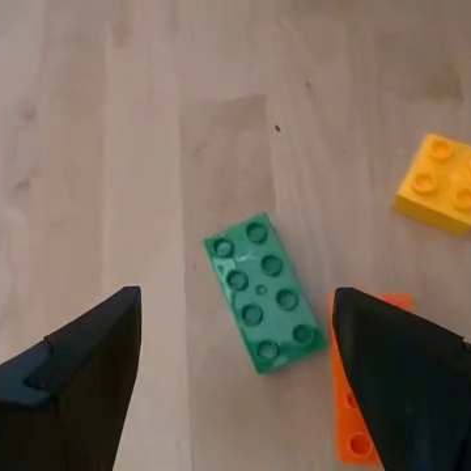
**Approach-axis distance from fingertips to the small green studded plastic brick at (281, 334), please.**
55mm

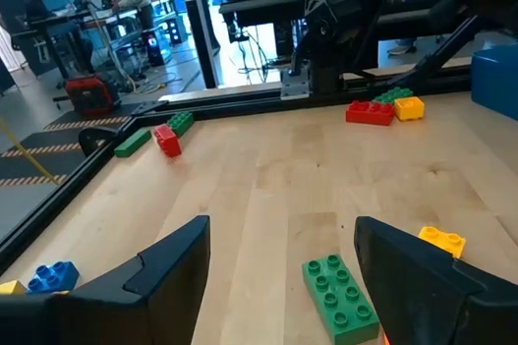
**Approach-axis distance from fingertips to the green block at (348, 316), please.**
71mm

